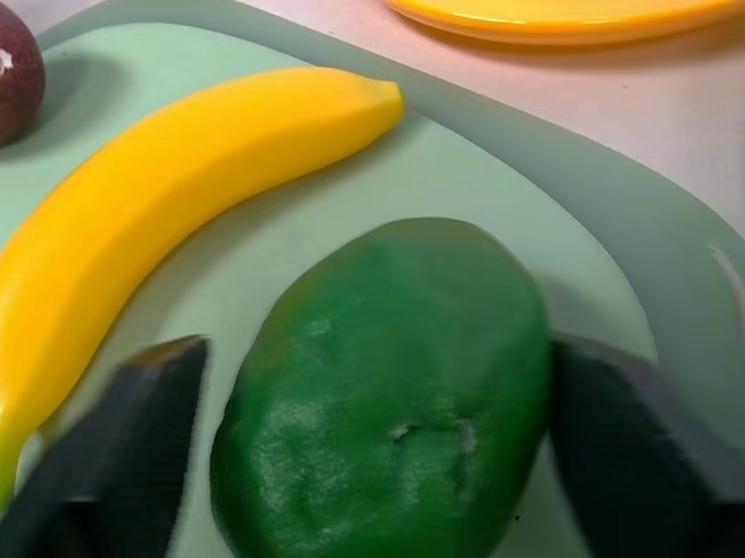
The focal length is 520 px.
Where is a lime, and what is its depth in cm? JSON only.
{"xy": [397, 420], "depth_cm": 7.4}
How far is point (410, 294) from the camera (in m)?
0.08
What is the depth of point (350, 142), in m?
0.16
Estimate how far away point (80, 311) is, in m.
0.14
